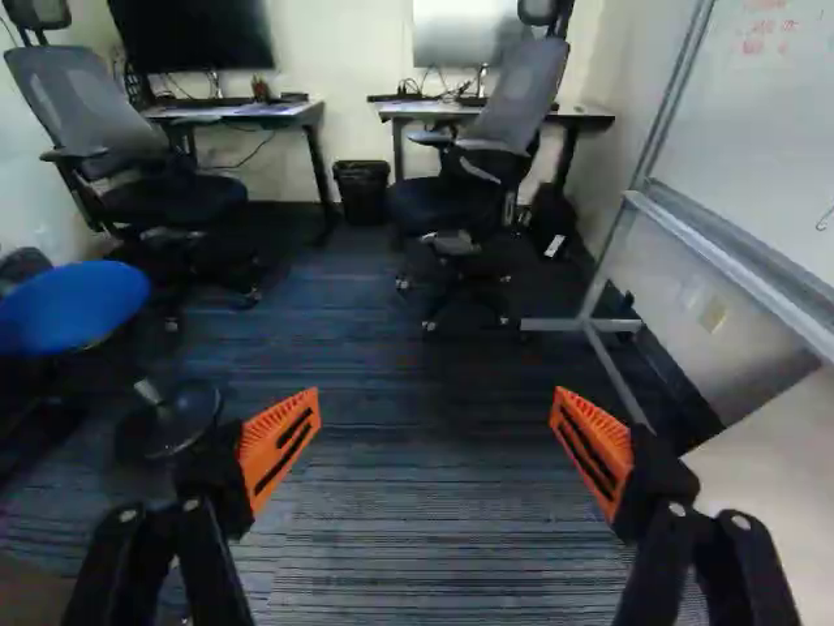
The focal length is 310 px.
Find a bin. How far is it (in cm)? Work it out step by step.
Pixel: (362, 189)
Endpoints: (360, 161), (360, 224)
Apparent size = 224 - 161 = 63 px
Actual size ≈ 41.8 cm
Distance = focal length * actual size / apparent size = 310 * 41.8 / 63 = 205.7 cm
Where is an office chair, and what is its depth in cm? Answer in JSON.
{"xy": [463, 171], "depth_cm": 143.5}
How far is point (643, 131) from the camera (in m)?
1.41
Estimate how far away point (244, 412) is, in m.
1.12
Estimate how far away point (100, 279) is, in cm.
71.9
